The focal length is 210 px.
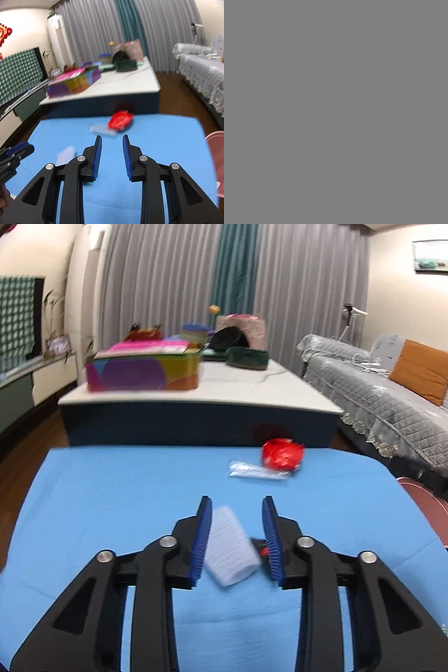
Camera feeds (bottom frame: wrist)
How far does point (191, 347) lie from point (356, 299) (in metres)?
2.46

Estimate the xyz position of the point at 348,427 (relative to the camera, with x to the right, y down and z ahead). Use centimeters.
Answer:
(71.9, -12.3, 107.5)

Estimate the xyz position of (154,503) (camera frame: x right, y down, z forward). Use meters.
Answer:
(-0.100, 0.079, 0.286)

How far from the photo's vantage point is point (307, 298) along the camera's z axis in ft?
5.60

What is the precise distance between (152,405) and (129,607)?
1.030ft

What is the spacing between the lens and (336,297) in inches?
65.87

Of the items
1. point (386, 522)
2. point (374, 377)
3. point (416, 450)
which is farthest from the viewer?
point (374, 377)

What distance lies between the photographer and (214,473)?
34.9 cm

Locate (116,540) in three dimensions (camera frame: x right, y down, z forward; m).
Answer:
(-0.136, 0.115, 0.224)

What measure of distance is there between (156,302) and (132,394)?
6.425ft

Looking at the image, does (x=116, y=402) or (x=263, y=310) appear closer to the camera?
(x=116, y=402)

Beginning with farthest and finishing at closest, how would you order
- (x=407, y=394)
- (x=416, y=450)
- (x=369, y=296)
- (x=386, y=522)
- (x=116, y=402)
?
(x=369, y=296) > (x=407, y=394) > (x=416, y=450) > (x=116, y=402) > (x=386, y=522)

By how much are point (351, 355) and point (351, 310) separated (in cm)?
64.1

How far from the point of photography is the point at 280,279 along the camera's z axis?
160.6 cm

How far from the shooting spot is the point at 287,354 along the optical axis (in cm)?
205.9

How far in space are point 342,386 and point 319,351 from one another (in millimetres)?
599

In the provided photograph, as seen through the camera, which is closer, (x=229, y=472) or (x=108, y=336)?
(x=229, y=472)

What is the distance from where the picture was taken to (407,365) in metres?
1.01

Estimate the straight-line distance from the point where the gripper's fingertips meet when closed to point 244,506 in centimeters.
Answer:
17.2

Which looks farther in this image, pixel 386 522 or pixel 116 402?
pixel 116 402

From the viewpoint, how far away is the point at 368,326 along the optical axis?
66.45 inches

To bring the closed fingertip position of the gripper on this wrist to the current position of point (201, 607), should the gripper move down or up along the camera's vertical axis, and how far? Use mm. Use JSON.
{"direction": "down", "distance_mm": 126}

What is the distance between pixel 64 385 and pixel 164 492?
1654mm

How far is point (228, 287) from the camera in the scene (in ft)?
5.36

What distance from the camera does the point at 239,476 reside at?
0.35 m

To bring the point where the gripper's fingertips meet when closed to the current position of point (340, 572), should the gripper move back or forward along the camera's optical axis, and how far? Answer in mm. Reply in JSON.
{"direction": "back", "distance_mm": 72}

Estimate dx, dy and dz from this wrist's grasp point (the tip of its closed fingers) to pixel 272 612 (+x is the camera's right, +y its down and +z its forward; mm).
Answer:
(38, 134, 36)
